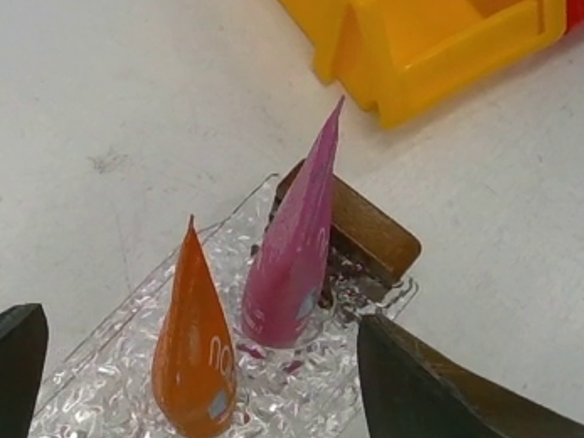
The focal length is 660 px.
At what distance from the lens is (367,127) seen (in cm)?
37.4

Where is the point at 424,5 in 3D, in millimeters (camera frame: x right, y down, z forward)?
(78, -126, 410)

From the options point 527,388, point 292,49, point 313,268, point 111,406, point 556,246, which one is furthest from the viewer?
point 292,49

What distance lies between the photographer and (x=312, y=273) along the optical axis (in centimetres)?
20.5

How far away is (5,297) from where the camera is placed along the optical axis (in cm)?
31.2

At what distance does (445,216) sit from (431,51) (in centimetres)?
8.4

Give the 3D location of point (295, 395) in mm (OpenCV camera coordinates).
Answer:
(1, 82, 306)

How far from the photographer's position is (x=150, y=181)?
0.347 meters

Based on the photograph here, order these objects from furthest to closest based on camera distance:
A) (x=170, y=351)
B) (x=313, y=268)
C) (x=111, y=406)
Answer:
(x=111, y=406)
(x=313, y=268)
(x=170, y=351)

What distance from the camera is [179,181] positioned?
0.349 meters

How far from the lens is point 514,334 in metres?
0.335

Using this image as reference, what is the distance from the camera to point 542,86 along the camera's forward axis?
1.304ft

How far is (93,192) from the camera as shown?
0.340 metres

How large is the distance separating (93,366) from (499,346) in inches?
7.72

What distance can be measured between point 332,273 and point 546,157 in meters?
0.178

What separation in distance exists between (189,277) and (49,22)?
28.1 cm

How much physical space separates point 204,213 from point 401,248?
0.405 ft

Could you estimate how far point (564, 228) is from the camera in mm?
362

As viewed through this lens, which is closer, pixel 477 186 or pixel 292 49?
pixel 477 186

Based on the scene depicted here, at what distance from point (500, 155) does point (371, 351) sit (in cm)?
26.5

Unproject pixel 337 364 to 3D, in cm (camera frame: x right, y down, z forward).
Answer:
(2.1, 6.9, 31.4)

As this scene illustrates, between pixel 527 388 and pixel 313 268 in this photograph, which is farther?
pixel 527 388

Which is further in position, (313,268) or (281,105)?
(281,105)
